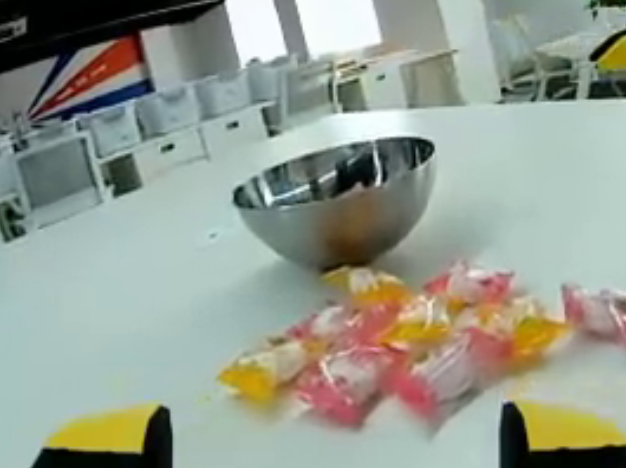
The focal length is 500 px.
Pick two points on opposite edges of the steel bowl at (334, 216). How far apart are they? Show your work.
Actual size ≈ 16.5 cm
Opposite edges: (246, 225), (434, 188)
Apparent size = sqrt((434 - 246)^2 + (225 - 188)^2) = 192 px
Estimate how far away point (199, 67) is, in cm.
605.3
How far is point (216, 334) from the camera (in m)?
0.400
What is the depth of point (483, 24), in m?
4.460
